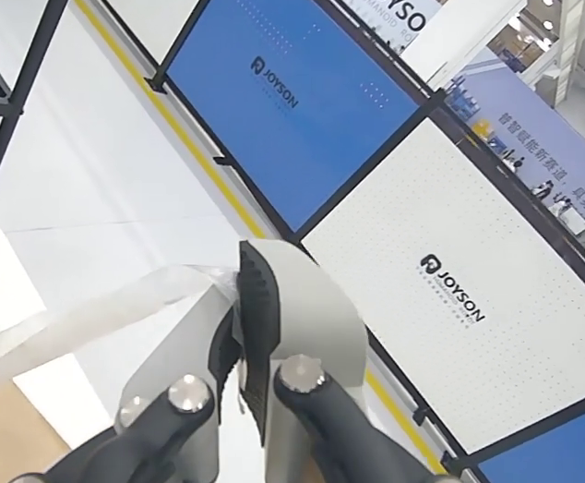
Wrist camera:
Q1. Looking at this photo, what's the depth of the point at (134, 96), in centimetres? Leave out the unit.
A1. 238.9

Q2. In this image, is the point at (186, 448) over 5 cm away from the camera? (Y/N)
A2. Y

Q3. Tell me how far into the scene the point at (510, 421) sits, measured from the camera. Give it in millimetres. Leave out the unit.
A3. 2088

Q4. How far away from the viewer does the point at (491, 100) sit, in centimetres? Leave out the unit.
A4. 480.4

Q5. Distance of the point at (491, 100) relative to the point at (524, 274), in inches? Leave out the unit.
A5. 133.4

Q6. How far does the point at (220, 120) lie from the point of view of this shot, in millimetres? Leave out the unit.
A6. 2487

